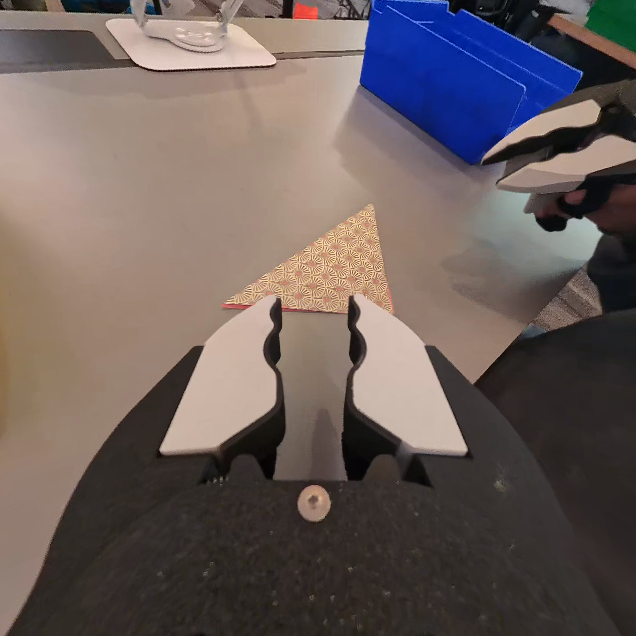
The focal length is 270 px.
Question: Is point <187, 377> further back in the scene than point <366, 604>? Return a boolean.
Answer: True

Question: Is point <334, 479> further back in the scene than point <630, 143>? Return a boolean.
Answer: False

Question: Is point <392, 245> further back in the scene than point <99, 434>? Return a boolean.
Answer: True

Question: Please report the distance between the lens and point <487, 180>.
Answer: 40.4 centimeters

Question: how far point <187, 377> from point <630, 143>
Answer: 33.3 centimeters

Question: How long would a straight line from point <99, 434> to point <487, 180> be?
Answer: 53.7 centimeters

